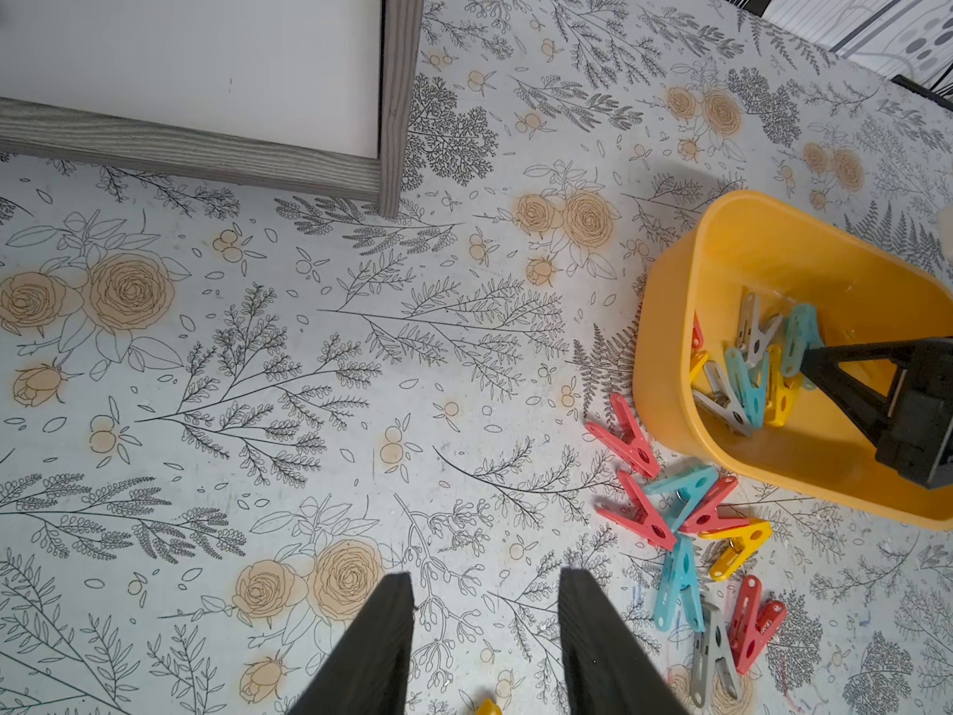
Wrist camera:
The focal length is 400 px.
* **end effector lateral offset to the red clothespin at pixel (757, 624):** Right 19.0 cm.
* **distance from fingertips to the teal clothespin at pixel (678, 577):** 22.0 cm.
* **the red clothespin at pixel (757, 624) depth along approach from the gripper tips:** 10.4 cm.
